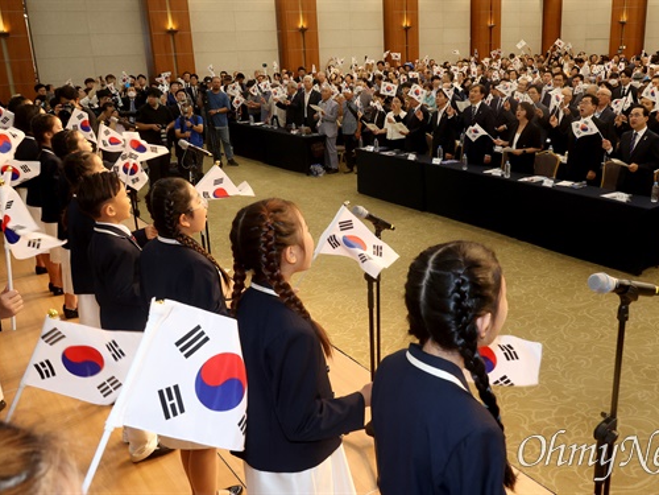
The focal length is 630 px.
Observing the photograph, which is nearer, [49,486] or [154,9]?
[49,486]

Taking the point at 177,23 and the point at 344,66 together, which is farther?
the point at 344,66

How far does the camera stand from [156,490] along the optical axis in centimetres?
359

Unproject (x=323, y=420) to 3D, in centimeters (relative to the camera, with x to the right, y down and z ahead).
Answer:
(-2, 54, 197)

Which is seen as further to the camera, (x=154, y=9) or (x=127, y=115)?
(x=154, y=9)

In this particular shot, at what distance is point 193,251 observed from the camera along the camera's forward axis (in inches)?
115

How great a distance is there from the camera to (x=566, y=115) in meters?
8.90

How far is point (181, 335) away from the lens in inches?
69.1

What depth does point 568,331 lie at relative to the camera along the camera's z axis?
206 inches

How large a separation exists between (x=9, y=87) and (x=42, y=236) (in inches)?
597

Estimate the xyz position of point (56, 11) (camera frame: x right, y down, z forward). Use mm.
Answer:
(-7759, -6699, 18004)

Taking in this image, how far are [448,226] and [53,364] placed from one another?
632 centimetres

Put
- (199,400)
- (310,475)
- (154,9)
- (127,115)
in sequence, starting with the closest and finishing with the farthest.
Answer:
(199,400) → (310,475) → (127,115) → (154,9)

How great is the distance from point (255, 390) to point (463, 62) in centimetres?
2022

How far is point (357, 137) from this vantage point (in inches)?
482

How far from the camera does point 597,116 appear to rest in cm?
853

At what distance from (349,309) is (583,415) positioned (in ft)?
8.16

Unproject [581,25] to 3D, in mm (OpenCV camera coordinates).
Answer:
(10647, -9340, 26086)

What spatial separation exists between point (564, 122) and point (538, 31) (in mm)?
20754

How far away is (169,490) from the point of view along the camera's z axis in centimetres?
358

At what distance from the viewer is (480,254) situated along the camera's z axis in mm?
1585

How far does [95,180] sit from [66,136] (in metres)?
2.21

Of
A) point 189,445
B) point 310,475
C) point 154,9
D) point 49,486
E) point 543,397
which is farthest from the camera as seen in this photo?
point 154,9
